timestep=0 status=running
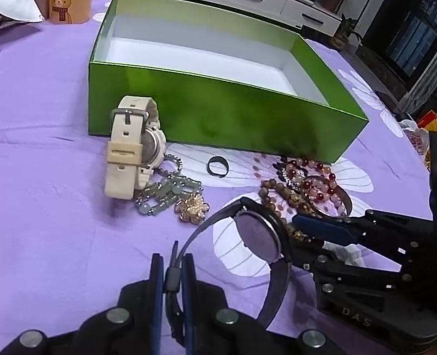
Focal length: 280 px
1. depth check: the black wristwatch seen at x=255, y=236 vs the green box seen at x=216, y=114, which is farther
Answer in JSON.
{"answer": "green box"}
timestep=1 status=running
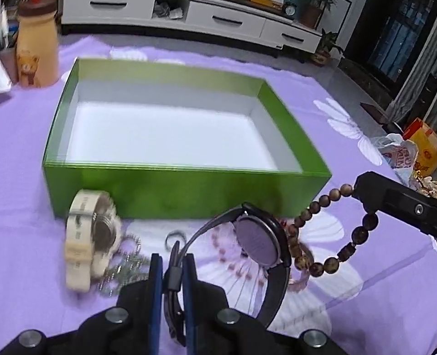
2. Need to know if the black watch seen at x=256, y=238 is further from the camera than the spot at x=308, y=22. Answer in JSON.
{"answer": false}
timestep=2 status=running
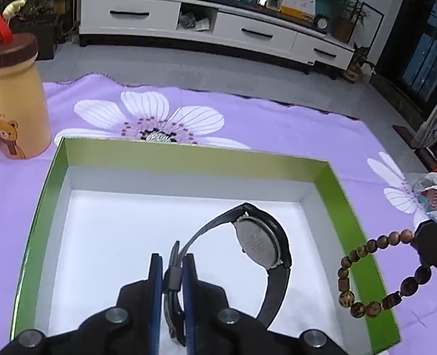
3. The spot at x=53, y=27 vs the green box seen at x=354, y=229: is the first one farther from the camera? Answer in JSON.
{"answer": true}
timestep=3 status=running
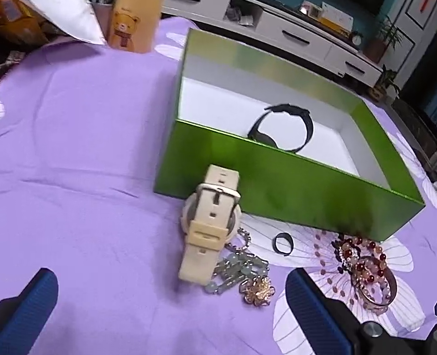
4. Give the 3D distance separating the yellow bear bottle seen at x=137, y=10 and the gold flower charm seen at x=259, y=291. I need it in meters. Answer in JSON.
{"answer_m": 0.37}
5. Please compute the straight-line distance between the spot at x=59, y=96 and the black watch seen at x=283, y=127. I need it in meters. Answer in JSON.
{"answer_m": 0.28}
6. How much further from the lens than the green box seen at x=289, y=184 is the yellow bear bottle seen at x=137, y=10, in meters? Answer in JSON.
{"answer_m": 0.11}
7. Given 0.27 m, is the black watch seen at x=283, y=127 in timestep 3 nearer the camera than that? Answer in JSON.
{"answer": false}
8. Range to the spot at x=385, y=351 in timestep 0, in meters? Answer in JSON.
{"answer_m": 0.19}
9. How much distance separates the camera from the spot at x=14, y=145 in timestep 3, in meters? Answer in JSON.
{"answer_m": 0.19}
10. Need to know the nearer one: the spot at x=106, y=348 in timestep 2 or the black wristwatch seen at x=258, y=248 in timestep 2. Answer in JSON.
{"answer": "spot at x=106, y=348 in timestep 2"}
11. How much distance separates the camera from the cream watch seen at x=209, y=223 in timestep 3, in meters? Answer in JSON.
{"answer_m": 0.16}
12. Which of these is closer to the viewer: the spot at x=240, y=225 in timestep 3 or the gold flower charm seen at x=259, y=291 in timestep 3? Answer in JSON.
{"answer": "gold flower charm seen at x=259, y=291 in timestep 3"}
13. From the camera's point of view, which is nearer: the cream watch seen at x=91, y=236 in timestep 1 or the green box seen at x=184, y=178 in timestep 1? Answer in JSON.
{"answer": "cream watch"}
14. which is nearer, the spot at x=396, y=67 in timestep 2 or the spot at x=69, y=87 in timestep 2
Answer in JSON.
{"answer": "spot at x=69, y=87 in timestep 2"}
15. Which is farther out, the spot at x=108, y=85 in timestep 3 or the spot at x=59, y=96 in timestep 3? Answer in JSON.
{"answer": "spot at x=108, y=85 in timestep 3"}
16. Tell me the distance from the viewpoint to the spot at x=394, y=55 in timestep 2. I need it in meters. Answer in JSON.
{"answer_m": 2.36}
